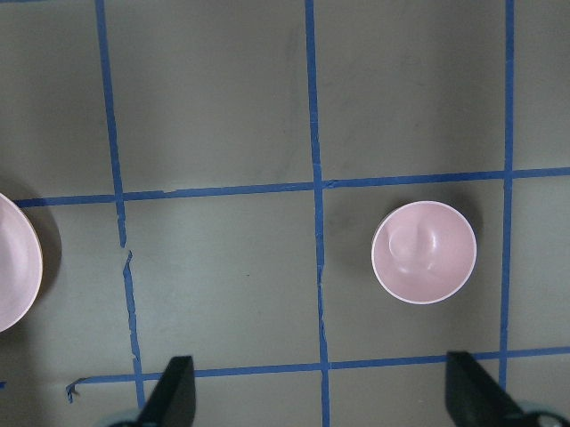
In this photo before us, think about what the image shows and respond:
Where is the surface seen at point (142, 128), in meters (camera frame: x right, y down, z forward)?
(-0.170, -0.103, 0.492)

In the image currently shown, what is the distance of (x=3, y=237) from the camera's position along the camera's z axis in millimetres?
506

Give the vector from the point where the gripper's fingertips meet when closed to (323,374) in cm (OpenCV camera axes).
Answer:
(3.7, 15.4, 38.5)

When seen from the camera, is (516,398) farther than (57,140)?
Yes

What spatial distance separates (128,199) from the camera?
50.4cm

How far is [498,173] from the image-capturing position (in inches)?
20.01

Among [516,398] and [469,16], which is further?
[516,398]

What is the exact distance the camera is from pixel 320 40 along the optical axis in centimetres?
48.0

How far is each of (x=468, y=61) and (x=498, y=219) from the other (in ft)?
0.64

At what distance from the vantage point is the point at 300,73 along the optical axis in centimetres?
48.5

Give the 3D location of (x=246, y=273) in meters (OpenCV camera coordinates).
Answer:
(-0.050, 0.074, 0.522)

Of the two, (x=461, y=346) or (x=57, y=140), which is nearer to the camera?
(x=57, y=140)

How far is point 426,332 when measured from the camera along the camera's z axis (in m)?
0.54

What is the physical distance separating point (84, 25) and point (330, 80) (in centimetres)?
29.1

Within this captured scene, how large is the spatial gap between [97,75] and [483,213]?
19.46 inches

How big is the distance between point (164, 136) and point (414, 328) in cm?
39.8

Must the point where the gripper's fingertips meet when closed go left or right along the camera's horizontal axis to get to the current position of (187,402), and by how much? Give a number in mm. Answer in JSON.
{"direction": "left", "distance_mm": 45}

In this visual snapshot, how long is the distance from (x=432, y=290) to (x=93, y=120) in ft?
1.48

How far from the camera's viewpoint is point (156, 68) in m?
0.48

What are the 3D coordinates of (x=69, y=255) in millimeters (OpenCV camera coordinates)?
(-269, 51, 513)

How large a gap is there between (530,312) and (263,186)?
38.4cm

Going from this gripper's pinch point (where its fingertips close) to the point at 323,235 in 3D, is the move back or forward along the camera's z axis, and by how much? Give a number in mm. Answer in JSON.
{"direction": "forward", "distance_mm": 356}

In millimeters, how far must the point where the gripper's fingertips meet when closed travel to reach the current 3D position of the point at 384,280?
350

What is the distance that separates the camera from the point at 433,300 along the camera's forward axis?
48.7 centimetres

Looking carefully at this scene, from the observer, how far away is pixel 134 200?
505mm
